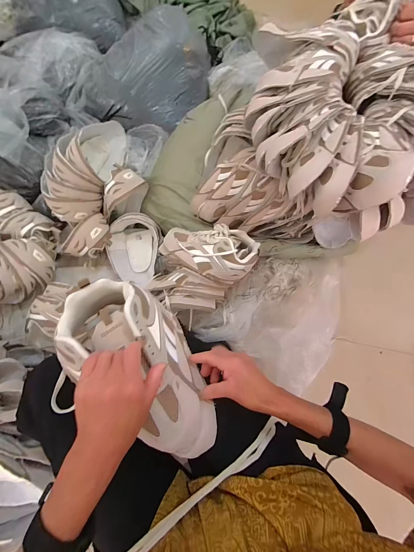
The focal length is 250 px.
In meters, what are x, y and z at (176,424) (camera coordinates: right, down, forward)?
(-0.039, 0.189, 0.320)

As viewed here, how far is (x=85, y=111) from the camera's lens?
95.3 centimetres

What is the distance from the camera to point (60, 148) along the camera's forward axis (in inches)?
27.85

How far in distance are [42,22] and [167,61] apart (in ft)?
1.825

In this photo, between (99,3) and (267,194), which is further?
(99,3)

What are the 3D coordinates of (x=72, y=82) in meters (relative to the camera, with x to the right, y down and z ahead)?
(-0.493, -0.709, 0.923)

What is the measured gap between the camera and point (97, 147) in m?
0.805

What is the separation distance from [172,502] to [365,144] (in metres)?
0.664

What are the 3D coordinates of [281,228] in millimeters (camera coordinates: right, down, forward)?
(213, -136, 715)

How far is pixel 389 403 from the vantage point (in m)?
0.715

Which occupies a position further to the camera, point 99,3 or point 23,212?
point 99,3

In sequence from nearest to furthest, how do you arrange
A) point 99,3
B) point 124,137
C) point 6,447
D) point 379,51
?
point 6,447, point 379,51, point 124,137, point 99,3

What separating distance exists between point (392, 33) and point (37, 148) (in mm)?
1045

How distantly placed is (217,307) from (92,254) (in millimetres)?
422

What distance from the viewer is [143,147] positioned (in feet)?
2.875

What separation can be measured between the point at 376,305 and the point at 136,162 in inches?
42.56

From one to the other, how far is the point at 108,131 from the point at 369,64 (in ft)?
2.383

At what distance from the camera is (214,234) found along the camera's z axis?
0.614 m

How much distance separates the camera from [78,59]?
967 mm

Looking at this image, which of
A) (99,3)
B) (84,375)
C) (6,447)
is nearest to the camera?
(84,375)

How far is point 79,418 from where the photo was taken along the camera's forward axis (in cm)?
26.0

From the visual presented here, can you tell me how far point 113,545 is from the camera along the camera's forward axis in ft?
1.140

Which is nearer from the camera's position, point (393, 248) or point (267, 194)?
point (267, 194)
